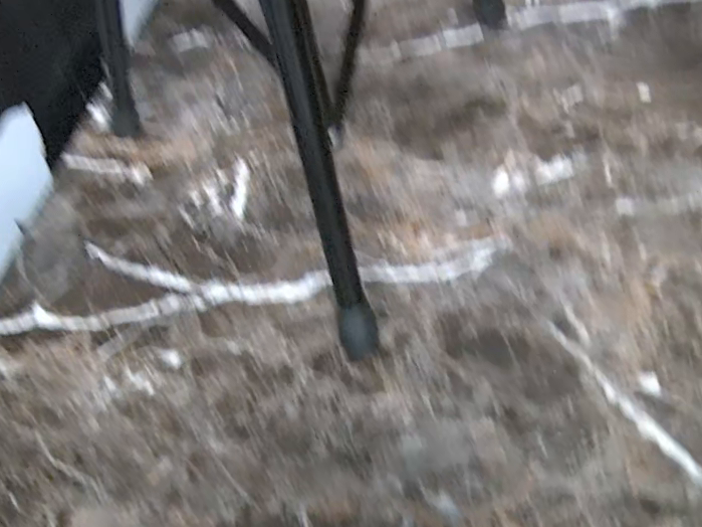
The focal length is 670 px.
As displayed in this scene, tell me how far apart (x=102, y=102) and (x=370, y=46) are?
185 mm

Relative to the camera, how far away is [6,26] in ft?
1.492

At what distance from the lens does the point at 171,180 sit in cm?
41.4

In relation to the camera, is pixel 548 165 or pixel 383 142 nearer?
pixel 548 165

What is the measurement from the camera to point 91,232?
1.312 feet

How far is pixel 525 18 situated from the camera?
0.446 meters

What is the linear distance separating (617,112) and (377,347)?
0.190 m

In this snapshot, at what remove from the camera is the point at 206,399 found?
0.318 m

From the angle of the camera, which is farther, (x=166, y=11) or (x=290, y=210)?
(x=166, y=11)

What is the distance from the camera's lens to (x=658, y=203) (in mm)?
339

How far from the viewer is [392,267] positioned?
1.133 ft

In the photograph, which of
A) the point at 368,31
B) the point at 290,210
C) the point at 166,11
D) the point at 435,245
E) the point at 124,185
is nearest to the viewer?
the point at 435,245

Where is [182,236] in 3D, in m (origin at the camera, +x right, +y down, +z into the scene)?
(-0.095, -0.013, 0.385)

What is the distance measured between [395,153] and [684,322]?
17.7cm

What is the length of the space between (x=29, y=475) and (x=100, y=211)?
156mm

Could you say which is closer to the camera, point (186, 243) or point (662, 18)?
point (186, 243)

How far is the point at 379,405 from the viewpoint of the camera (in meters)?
0.300

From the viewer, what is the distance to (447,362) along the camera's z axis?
12.07 inches

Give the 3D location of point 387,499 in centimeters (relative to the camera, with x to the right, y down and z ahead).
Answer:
(1.5, 9.2, 27.3)

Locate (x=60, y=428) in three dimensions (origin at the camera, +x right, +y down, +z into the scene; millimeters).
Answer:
(-140, 75, 323)

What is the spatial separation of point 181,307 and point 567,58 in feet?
0.870

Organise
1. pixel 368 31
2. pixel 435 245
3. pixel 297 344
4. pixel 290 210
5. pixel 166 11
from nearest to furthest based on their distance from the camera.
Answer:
1. pixel 297 344
2. pixel 435 245
3. pixel 290 210
4. pixel 368 31
5. pixel 166 11

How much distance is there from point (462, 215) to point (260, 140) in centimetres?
13.9
